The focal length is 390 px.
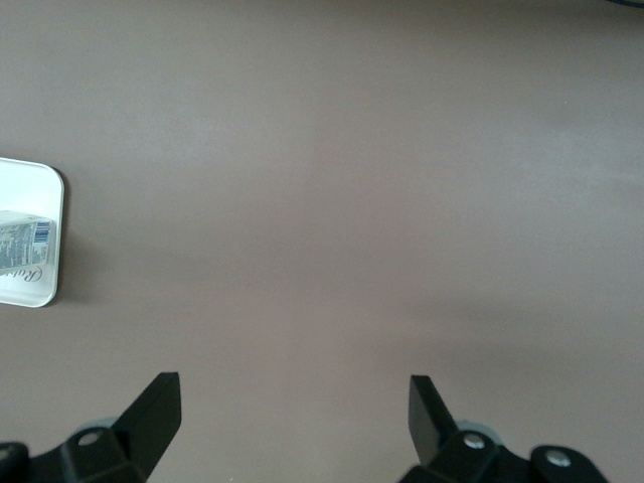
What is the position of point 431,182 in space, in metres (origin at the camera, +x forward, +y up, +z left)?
(0.577, 0.090, -0.158)

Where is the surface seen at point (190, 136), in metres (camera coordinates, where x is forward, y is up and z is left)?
(0.574, 0.158, 0.198)

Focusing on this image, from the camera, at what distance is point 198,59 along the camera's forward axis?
560mm

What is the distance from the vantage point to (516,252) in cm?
58.8

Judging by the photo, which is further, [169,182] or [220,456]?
[220,456]

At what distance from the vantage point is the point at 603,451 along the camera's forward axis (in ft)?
2.05

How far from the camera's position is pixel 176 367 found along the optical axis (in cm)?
61.8

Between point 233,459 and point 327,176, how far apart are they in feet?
1.58

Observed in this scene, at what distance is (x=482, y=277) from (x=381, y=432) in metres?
0.30

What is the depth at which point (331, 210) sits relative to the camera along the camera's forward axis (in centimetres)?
58.4

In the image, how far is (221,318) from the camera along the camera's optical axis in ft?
1.99

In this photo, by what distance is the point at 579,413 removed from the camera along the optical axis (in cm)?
61.8

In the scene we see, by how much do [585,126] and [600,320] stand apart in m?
0.30

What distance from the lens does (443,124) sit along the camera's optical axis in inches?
22.30

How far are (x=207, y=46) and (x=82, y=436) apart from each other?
0.57 meters
